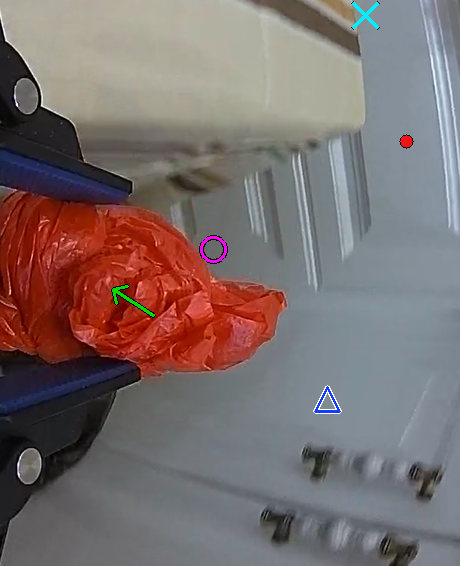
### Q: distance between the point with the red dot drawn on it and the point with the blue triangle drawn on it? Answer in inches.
13.7 in

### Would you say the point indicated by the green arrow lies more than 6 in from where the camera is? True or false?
false

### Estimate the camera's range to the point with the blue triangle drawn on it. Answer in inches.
19.9 in

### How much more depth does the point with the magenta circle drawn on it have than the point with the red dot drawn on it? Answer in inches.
9.6 in

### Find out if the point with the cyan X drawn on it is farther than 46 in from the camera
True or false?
false

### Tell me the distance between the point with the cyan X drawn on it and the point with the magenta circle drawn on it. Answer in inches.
18.0 in

